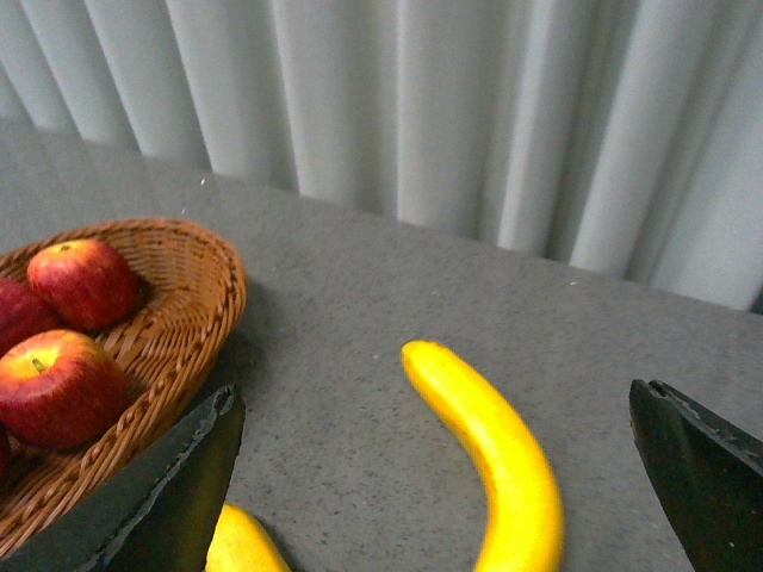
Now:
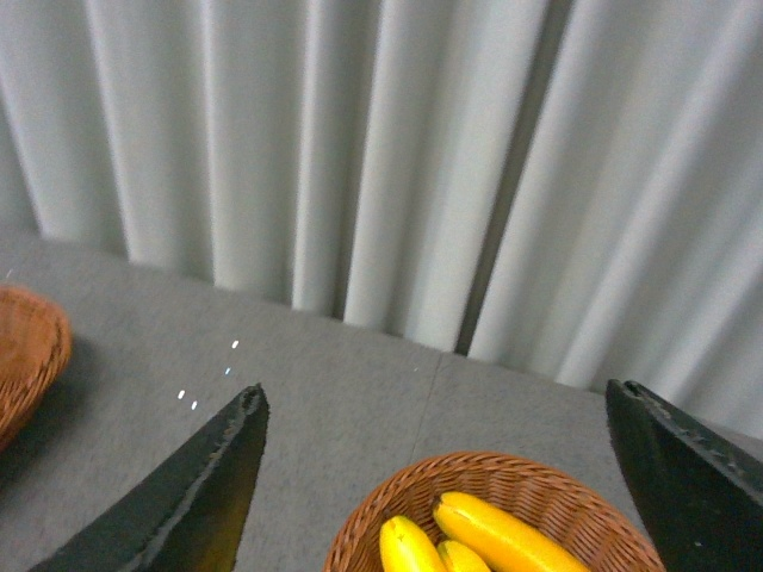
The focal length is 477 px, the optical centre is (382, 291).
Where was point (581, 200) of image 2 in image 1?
out of view
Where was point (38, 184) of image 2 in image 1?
[205, 111]
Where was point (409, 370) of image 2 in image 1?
[686, 334]
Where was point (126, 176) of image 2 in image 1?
[297, 88]
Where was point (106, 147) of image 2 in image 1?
[273, 57]
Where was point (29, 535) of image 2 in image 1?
hidden
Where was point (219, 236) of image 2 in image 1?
[408, 155]
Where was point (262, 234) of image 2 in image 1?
[461, 150]
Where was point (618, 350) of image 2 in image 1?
out of view
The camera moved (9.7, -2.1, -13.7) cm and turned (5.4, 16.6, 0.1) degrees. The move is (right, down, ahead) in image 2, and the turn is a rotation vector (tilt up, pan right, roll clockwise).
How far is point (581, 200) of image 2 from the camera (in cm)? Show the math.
Match in image 1: out of view, so can't triangulate
Depth ≈ 51.1 cm
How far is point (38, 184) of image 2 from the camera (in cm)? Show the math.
Match in image 1: (205, 111)
Lens distortion: small
Without the rotation = (205, 111) rotated by (-5.4, -16.6, -0.1) degrees = (33, 136)
Shift in y = 136 - 184 = -48 px
Pixels from centre = 136 - 291 = -155 px
Depth = (focal length × move down - pixels from centre × move ahead) / shift = (477 × (-2.1) - (-155) × (-13.7)) / (-48) = (-1001.7 - 2123.5) / (-48) = -3125.2 / (-48) = 65.1 cm
